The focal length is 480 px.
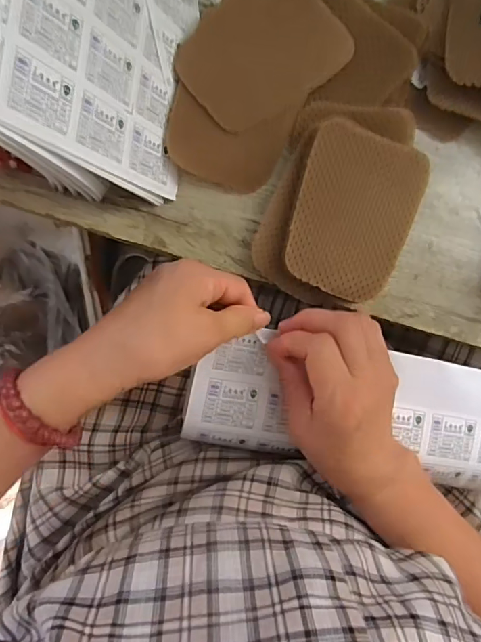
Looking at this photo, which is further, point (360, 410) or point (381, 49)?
point (381, 49)

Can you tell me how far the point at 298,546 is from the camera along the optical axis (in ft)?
0.82

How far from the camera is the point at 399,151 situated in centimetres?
36.5

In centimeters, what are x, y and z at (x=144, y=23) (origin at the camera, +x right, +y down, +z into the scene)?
(-6.7, -21.0, 35.1)

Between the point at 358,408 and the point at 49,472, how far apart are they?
0.26 meters

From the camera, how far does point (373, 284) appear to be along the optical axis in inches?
14.39

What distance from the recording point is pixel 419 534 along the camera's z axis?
31.7cm

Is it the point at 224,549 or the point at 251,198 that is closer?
the point at 224,549

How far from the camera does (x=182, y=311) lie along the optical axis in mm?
280

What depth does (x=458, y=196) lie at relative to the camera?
401 mm

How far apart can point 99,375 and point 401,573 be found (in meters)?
0.20

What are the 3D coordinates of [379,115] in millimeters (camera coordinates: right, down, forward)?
(114, -166, 384)

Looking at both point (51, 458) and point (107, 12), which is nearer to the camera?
point (107, 12)

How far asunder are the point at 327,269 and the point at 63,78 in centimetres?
21.2

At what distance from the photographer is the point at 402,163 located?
36.6cm

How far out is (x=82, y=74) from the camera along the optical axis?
0.31m

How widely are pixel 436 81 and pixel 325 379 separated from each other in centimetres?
27.5

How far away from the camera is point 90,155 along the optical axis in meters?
0.32

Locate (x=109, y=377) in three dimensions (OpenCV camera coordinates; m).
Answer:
(-0.070, 0.031, 0.266)

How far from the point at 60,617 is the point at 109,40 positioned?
33.2cm

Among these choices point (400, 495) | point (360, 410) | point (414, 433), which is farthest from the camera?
point (414, 433)

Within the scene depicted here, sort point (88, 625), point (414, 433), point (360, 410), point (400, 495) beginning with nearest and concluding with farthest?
1. point (88, 625)
2. point (360, 410)
3. point (400, 495)
4. point (414, 433)

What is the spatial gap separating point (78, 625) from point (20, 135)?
25.3cm
